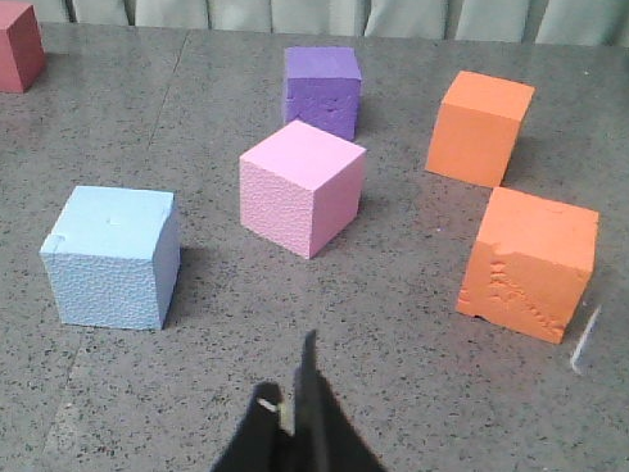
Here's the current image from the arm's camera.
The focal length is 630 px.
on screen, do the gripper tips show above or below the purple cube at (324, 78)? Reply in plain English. In the image, the gripper tips are below the purple cube at (324, 78).
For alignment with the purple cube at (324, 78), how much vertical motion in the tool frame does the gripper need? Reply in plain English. Approximately 28 millimeters up.
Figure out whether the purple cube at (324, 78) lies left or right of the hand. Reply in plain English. Looks like right.
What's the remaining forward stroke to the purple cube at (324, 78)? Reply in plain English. I'd say 418 millimeters.
